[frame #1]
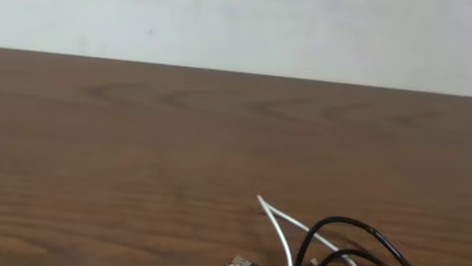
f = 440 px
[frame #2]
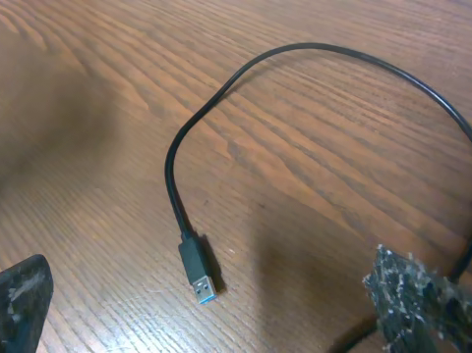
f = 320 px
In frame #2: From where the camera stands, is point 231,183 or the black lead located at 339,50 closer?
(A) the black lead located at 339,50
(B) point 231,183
B
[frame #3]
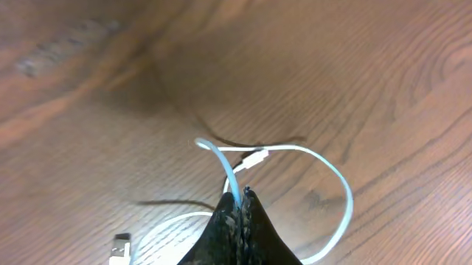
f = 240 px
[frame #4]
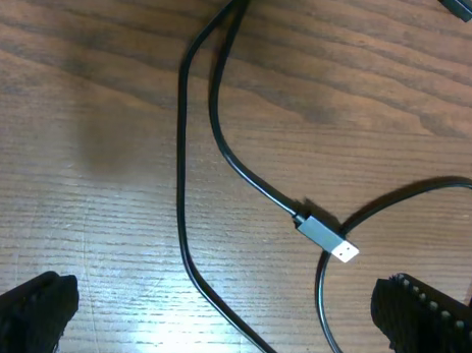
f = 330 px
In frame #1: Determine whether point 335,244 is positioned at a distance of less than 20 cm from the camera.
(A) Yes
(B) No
B
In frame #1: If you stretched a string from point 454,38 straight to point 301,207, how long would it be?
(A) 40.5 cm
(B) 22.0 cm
A
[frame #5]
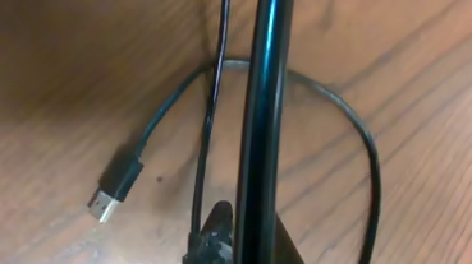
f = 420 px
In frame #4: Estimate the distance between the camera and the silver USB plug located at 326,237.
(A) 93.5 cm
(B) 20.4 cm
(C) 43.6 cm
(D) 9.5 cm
B
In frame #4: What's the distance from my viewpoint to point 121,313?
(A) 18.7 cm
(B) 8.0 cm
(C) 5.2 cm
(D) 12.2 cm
A
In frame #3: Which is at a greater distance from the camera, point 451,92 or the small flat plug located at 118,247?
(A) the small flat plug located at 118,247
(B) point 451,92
B
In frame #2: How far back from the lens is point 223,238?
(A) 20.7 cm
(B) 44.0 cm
A
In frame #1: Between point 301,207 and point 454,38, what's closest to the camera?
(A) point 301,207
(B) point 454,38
A
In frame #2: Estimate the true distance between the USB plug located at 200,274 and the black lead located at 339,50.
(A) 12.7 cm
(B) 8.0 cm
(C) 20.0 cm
C
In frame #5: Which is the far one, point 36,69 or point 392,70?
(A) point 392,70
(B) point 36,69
A
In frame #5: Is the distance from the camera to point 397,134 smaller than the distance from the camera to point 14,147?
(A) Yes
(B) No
B
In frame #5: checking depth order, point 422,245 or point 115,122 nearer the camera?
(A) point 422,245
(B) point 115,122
B
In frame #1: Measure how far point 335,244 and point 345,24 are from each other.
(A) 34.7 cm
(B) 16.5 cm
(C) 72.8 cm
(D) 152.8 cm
A
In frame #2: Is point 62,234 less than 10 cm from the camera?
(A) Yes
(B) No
B
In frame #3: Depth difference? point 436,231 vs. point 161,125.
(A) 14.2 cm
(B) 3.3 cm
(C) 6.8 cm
C
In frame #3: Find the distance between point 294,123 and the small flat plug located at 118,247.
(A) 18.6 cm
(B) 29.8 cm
A
